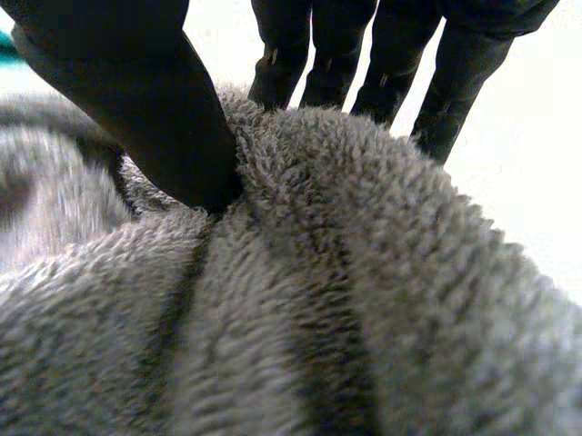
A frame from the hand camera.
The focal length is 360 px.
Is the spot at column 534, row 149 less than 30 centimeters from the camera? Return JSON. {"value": false}
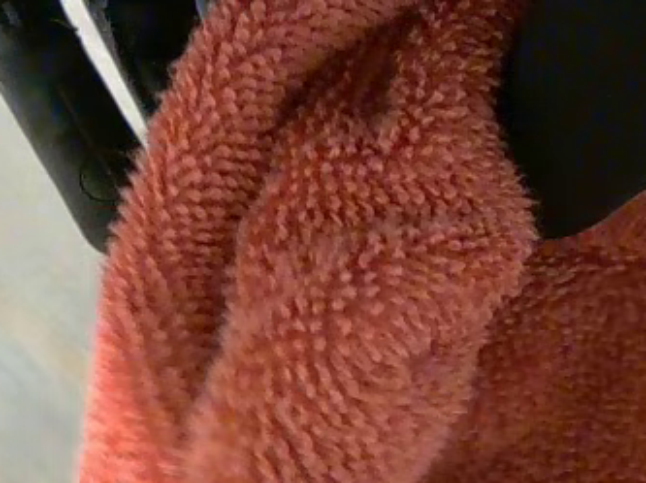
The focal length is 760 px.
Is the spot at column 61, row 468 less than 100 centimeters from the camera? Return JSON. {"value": true}
